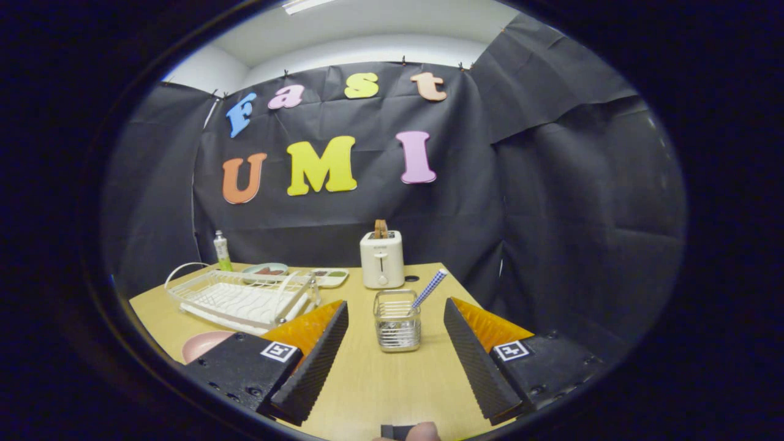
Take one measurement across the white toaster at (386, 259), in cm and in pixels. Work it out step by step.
Real size ~ 11.6 cm
Edge pixels: (361, 261), (402, 258)
Size in pixels = sqrt((402 - 361)**2 + (261 - 258)**2) = 41 px
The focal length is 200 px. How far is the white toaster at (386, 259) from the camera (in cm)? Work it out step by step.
Depth = focal length * real size / size in pixels = 200 * 11.6 / 41 = 56.6 cm
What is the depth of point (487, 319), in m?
0.10
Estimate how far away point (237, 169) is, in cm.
76.3
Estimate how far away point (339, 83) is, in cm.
81.6
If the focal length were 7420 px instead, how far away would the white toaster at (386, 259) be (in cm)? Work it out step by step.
Depth = focal length * real size / size in pixels = 7420 * 11.6 / 41 = 2099.3 cm
